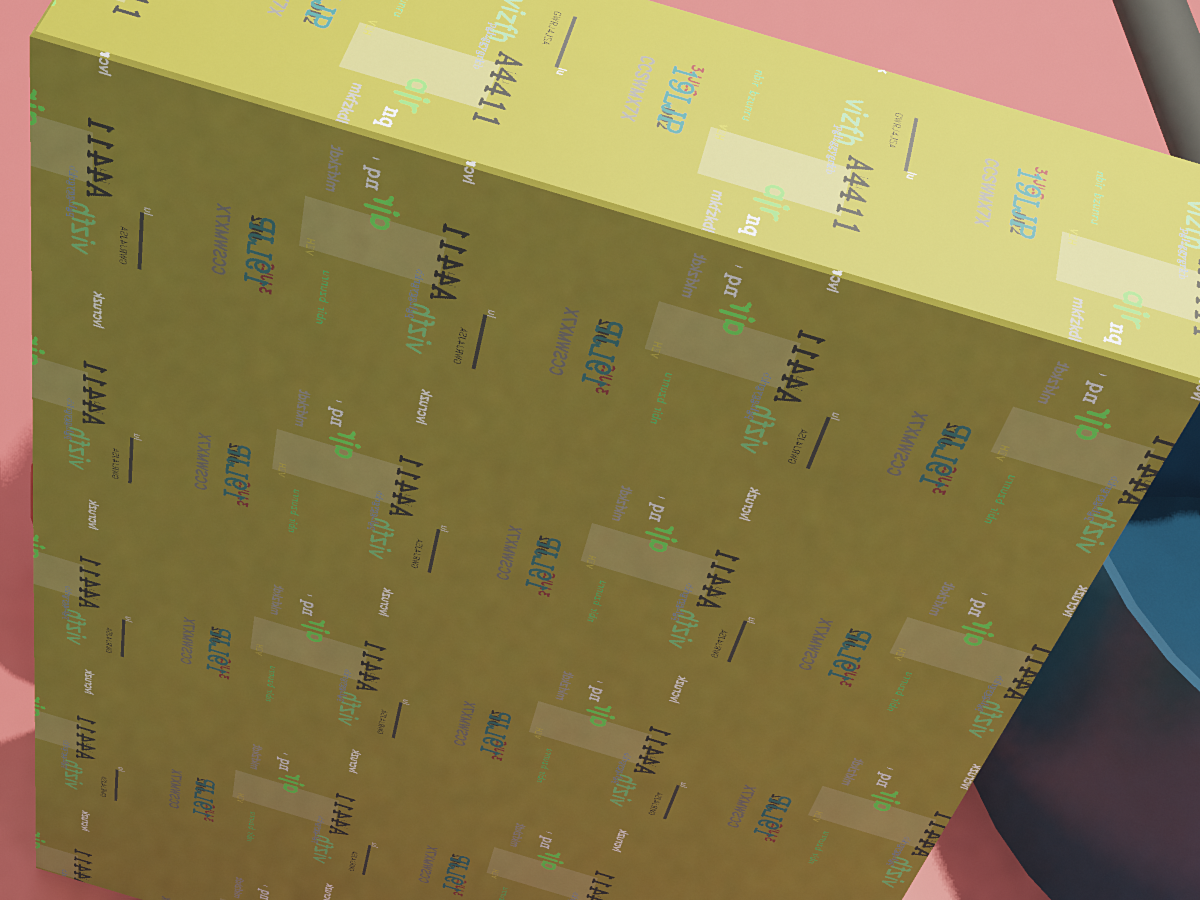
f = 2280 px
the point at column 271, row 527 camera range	47 cm
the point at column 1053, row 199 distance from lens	41 cm
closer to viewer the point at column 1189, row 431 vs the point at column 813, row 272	The point at column 813, row 272
